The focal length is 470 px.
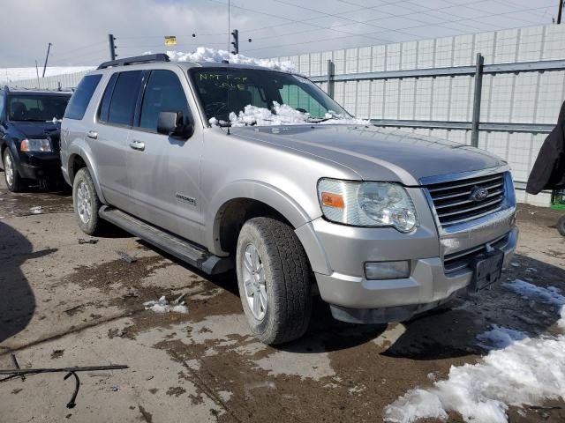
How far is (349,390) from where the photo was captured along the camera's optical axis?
2.74 meters

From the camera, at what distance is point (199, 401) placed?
103 inches

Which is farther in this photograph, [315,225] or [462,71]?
[462,71]

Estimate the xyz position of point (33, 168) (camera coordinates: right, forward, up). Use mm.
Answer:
(-4192, 7953, 722)

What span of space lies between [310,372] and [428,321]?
48.2 inches

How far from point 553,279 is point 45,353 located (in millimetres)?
4453

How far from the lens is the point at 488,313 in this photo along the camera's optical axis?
3.81 m

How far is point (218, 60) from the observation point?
14.9 feet

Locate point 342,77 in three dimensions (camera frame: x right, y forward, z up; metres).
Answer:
(1.33, 10.41, 2.97)

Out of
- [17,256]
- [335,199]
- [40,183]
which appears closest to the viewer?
[335,199]

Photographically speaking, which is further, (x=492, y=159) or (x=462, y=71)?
(x=462, y=71)

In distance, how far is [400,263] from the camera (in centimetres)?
257

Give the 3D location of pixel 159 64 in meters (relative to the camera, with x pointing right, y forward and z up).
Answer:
(-1.13, 4.31, 1.34)

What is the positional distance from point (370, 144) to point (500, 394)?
1.70 metres

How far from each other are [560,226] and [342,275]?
188 inches

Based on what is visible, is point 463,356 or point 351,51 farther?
point 351,51

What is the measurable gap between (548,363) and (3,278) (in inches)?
179

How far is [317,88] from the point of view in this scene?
16.1 feet

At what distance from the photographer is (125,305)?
3871 mm

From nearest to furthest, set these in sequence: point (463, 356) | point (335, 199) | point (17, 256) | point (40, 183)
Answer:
point (335, 199), point (463, 356), point (17, 256), point (40, 183)

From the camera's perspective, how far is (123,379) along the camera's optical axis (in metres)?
2.82

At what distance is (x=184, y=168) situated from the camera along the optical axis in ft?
12.1

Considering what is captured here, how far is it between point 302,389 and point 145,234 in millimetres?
2275
